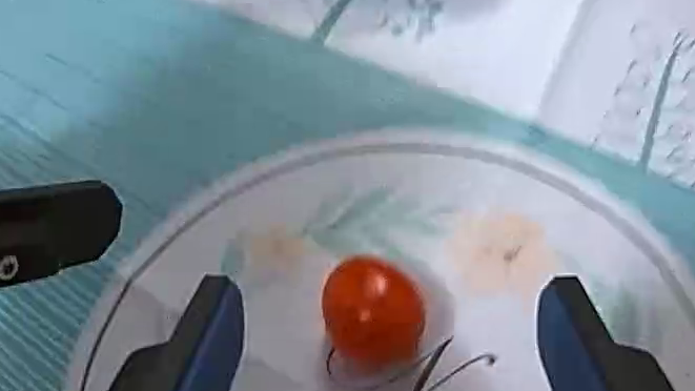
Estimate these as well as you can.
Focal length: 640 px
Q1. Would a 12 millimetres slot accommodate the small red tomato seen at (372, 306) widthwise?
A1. No

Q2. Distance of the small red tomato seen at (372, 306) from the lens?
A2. About 16.2 centimetres.

